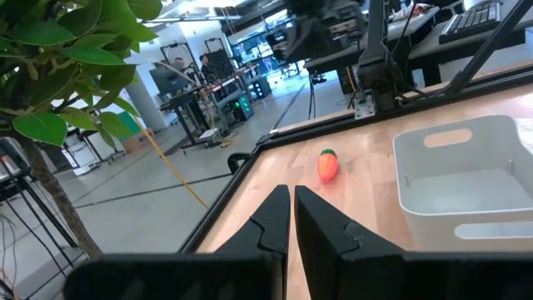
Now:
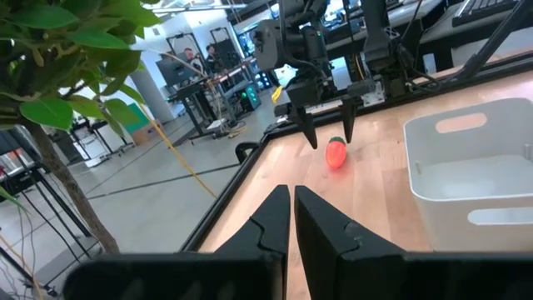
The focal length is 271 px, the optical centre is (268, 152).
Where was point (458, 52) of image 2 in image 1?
[445, 68]
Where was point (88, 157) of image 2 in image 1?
[77, 165]
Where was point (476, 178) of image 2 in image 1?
[463, 192]
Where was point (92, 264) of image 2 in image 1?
on the gripper
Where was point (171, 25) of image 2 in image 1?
[166, 34]
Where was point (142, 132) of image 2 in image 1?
[133, 140]
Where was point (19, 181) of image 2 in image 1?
[3, 189]
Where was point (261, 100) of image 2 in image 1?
[253, 110]
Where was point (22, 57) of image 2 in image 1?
[16, 69]
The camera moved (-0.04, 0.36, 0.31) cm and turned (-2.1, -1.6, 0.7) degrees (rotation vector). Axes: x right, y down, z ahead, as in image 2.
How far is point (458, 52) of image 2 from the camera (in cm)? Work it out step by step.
In image 1: (445, 68)
Lens distortion: small
With the camera's turn undone = (445, 68) rotated by (2.1, 1.6, -0.7) degrees = (457, 53)
Parallax in x = 457 - 458 = -1 px, too small to triangulate
Depth ≈ 87.0 cm
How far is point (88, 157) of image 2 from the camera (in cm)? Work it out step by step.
In image 1: (77, 165)
Lens distortion: small
With the camera's turn undone = (77, 165) rotated by (2.1, 1.6, -0.7) degrees = (88, 157)
Parallax in x = 88 - 88 = 0 px, too small to triangulate
Depth ≈ 547.7 cm
